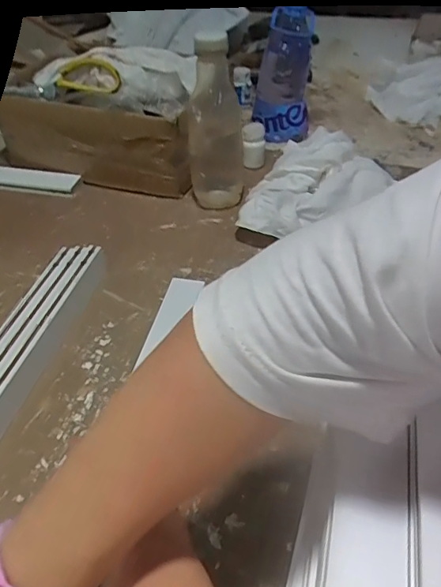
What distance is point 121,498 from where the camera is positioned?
0.717ft

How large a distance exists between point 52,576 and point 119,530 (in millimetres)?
37

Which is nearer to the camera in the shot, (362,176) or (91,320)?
(91,320)

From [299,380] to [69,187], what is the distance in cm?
64.8

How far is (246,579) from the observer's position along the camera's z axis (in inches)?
13.70

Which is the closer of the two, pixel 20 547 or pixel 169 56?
pixel 20 547

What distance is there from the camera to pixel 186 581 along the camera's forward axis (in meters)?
0.246

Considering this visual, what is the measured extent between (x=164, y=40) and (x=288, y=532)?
101.7cm

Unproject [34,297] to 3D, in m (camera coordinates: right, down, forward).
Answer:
(-0.211, 0.005, 0.528)

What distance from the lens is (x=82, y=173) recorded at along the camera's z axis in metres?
0.748

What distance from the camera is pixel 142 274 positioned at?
0.590 metres

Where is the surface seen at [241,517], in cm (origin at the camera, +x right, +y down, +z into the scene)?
(1.7, 18.3, 38.0)

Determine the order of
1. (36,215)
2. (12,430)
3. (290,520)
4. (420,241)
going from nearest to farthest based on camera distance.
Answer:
1. (420,241)
2. (290,520)
3. (12,430)
4. (36,215)

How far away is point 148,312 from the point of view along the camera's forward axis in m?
0.546

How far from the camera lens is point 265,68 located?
82.8 cm

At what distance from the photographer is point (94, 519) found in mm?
217

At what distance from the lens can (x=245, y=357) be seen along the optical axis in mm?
207

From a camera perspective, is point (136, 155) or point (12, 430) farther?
point (136, 155)

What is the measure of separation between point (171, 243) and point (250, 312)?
1.461ft

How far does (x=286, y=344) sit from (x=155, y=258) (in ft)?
1.411

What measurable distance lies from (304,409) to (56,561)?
13.6cm

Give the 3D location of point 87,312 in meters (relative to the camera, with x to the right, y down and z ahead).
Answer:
(-0.159, 0.023, 0.556)

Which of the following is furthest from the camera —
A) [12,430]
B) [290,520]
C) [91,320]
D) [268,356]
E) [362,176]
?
[362,176]
